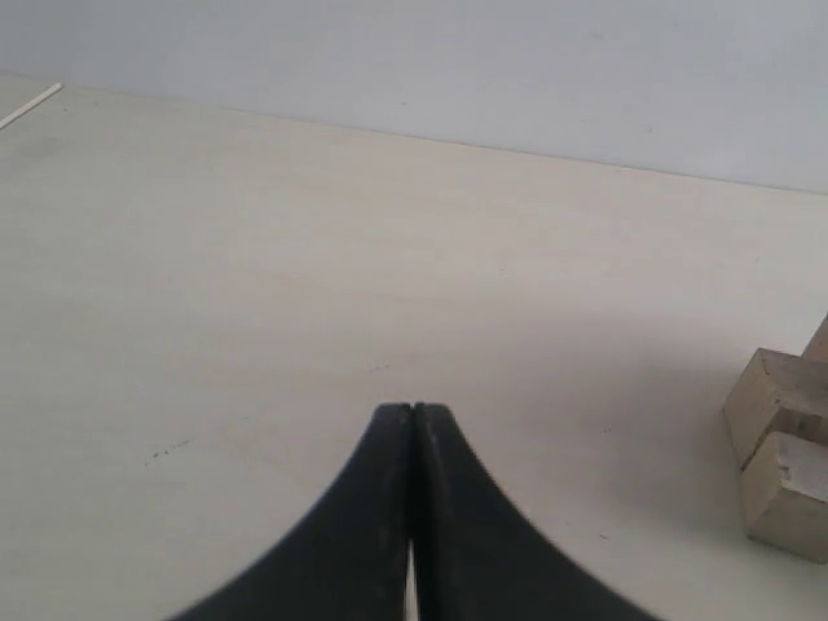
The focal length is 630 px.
For the fingertips to be even with the small cube at (785, 478), the arm must advance 14.8 cm.
I need to move sideways to line up with the small cube at (785, 478), and the move is 17.2 cm right.
Measured in the wrist cam image, the small cube at (785, 478)'s vertical distance from the end effector's aim line is 11.9 cm down.
